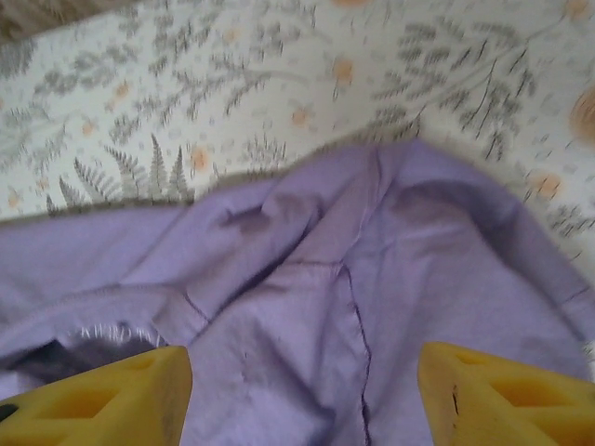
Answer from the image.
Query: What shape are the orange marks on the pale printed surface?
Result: They are roundish spots.
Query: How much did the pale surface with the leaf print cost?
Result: I can't tell its price from the photo.
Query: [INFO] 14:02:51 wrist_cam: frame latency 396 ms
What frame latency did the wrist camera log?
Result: The logged frame latency was 396 ms.
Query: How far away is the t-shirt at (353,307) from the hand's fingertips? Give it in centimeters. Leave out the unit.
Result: 12.8
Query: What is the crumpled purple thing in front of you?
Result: It's a piece of purple cloth with seams, possibly a garment.
